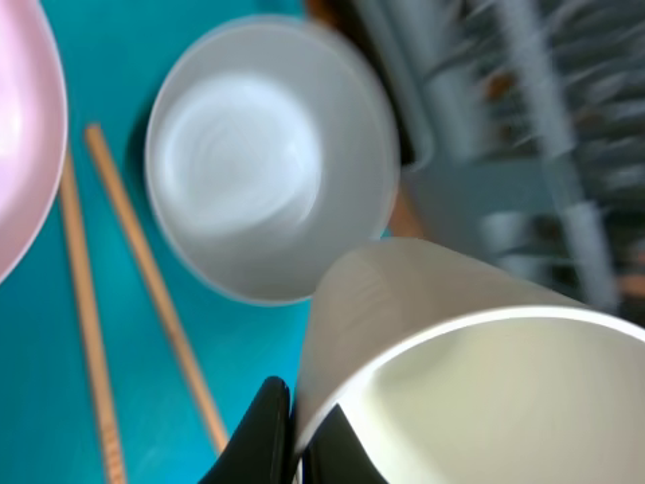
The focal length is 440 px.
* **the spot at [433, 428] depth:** 13.5 centimetres.
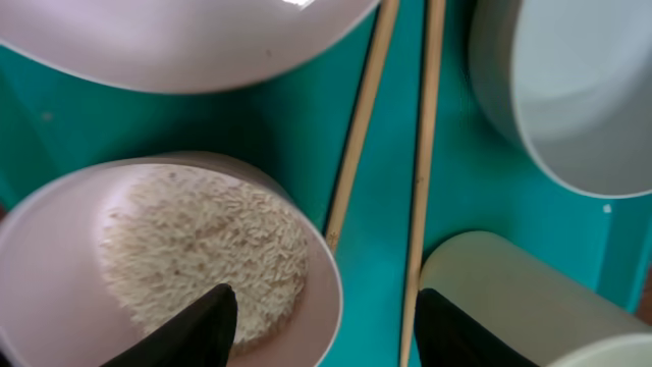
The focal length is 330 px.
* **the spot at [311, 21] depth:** 12.3 centimetres.
